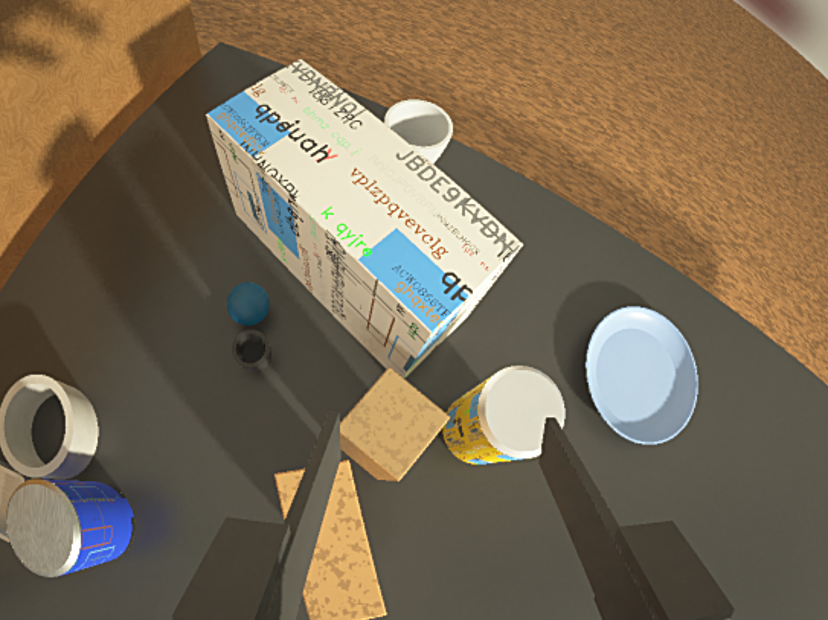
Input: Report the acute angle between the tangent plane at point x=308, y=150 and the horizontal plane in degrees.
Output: 0
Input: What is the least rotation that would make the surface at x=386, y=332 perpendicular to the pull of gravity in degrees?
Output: 90
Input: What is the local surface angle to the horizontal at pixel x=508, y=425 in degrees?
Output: 0
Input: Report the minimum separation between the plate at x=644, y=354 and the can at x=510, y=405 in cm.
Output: 8
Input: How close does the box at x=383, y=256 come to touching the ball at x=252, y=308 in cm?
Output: 3
